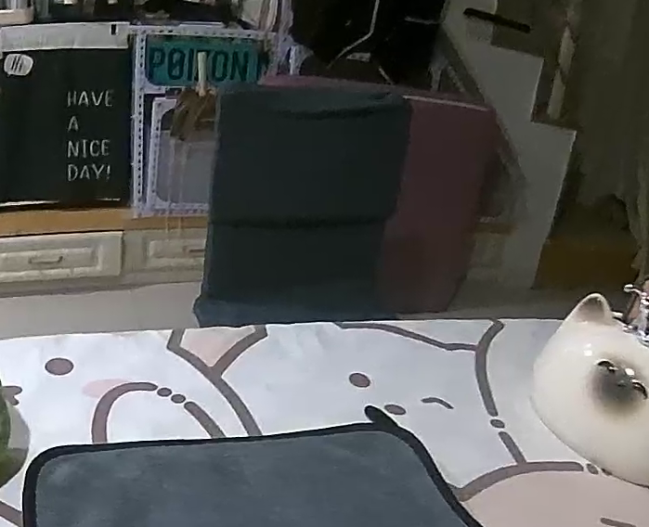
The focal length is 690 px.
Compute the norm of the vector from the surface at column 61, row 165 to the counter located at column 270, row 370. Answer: 5.3 ft
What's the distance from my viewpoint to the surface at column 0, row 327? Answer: 6.0 ft
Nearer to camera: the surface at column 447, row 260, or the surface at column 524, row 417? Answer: the surface at column 524, row 417
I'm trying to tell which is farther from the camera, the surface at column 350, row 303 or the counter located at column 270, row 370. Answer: the surface at column 350, row 303
